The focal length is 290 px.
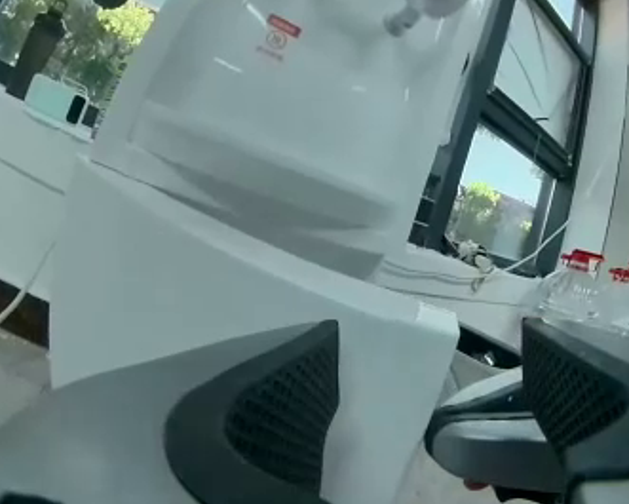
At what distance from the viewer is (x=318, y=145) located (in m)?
0.275

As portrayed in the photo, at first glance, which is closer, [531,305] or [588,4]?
[531,305]

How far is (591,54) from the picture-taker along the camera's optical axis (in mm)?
965

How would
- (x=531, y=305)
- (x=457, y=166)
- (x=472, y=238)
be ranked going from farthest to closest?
(x=472, y=238) > (x=457, y=166) > (x=531, y=305)

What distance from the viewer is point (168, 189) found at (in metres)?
0.232

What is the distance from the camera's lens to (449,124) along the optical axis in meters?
0.918

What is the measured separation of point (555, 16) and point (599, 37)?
0.573 m

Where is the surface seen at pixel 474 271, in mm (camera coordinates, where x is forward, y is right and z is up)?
(710, 424, -68)

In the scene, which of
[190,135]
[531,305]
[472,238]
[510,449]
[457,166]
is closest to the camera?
[510,449]

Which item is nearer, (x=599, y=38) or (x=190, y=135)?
(x=190, y=135)

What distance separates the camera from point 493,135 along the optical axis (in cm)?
104.5

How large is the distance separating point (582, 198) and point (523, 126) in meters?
0.602

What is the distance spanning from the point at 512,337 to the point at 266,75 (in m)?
1.026

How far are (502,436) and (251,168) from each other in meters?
0.225

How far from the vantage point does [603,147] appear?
957 mm

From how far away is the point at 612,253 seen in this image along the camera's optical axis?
91.2 centimetres

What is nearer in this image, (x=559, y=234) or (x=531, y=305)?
(x=531, y=305)

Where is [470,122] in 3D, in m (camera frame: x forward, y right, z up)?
(0.881, 0.557, 0.479)

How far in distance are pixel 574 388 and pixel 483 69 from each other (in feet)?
4.054

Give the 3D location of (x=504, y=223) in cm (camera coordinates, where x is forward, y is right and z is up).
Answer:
(121.1, 92.6, 11.2)

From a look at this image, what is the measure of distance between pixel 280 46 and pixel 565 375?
31.6 cm

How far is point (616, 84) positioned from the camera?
0.842 meters

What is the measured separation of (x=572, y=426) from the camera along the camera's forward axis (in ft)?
0.182
